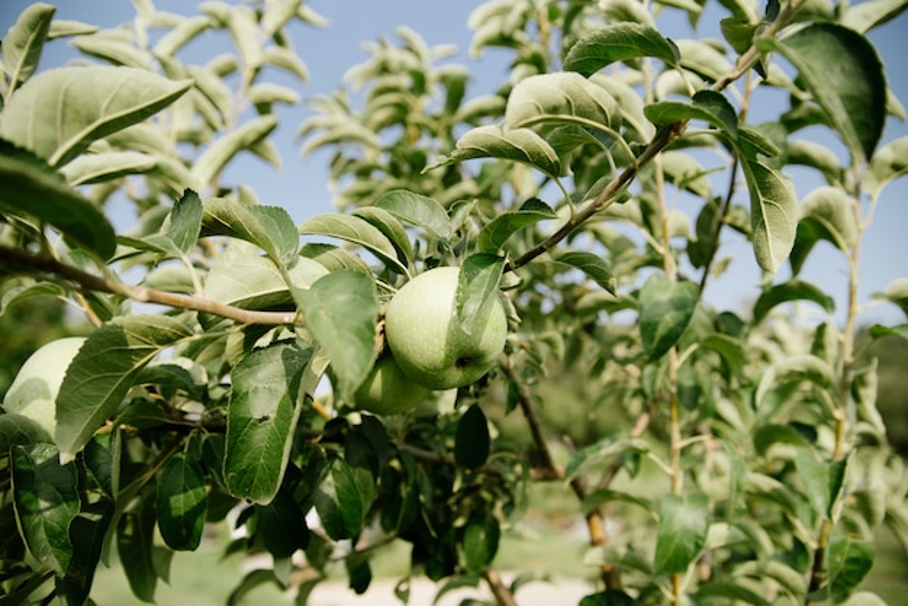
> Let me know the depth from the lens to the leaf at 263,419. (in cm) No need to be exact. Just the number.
43
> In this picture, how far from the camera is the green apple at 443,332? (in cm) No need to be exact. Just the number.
45
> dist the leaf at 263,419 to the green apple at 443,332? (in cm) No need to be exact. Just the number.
11
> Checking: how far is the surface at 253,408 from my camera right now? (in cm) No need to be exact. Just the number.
43
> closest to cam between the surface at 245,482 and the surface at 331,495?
surface at 245,482
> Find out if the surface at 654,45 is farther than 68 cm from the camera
nope
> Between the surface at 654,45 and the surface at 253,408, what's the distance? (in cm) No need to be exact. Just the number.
30
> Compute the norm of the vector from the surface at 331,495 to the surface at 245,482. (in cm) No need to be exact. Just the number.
15
